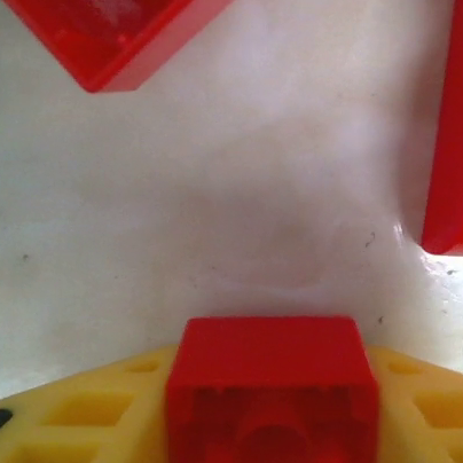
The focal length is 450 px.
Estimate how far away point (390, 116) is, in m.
0.08
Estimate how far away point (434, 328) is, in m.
0.09
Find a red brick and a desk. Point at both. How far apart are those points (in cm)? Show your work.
Red brick: at (273, 352), depth: about 7.5 cm
Desk: at (198, 186), depth: about 8.4 cm
Offset across the image: about 3.1 cm
Depth offset = 8.4 - 7.5 = 0.9 cm
Total distance = sqrt(offset across the image^2 + depth offset^2) = sqrt(3.1^2 + 0.9^2) = 3.2 cm
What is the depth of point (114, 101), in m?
0.08
